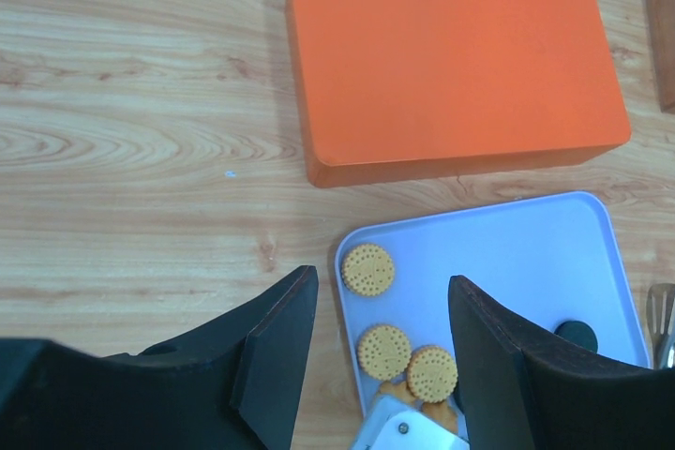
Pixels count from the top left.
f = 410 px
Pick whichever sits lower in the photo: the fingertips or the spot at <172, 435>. The spot at <172, 435> is lower in the photo.
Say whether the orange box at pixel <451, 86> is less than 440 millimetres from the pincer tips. Yes
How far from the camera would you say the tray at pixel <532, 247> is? The z-distance from the camera to the tray at pixel <532, 247> is 424 millimetres.
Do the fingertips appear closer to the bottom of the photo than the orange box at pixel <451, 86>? Yes.
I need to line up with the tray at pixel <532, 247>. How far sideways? The off-center distance of the tray at pixel <532, 247> from the gripper centerline is 154 millimetres to the right.
